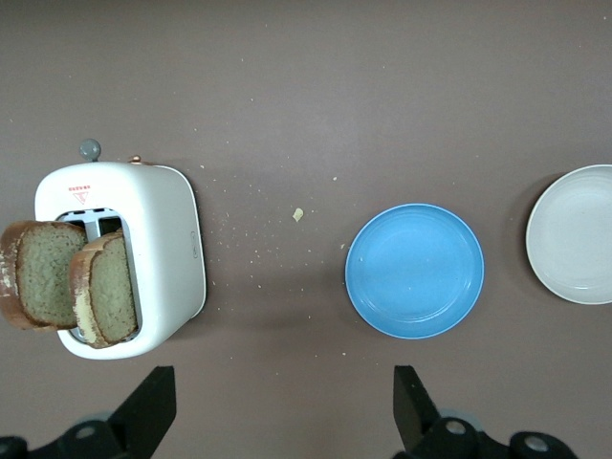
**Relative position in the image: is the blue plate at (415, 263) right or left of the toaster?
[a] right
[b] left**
[a]

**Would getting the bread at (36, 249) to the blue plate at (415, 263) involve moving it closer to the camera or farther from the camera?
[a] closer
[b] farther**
[b]

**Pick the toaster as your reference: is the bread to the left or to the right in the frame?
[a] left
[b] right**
[a]

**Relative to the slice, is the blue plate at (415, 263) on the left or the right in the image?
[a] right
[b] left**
[a]

